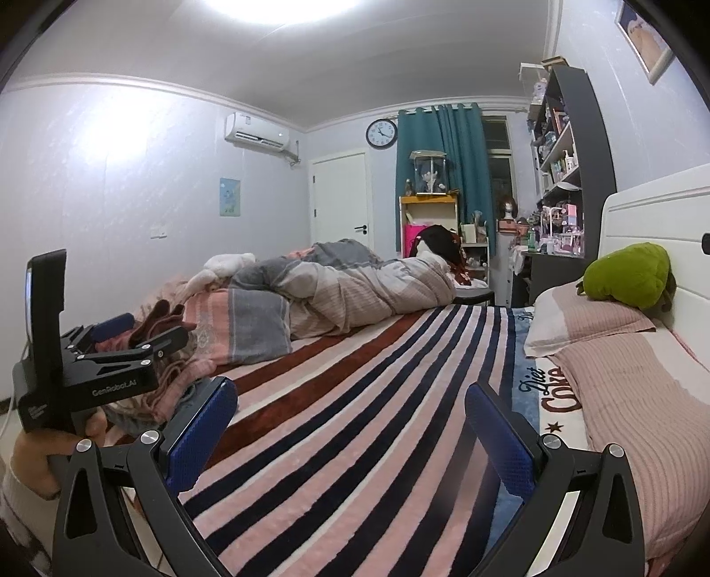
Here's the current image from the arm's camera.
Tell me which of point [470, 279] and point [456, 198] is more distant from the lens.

Point [456, 198]

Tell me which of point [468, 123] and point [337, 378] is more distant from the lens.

Point [468, 123]

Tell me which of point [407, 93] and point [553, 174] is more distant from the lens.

Point [407, 93]

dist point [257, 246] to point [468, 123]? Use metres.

2.8 m

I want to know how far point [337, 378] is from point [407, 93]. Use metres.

3.2 m

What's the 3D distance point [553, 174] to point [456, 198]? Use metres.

1.1 m

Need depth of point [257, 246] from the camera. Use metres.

3.0 m

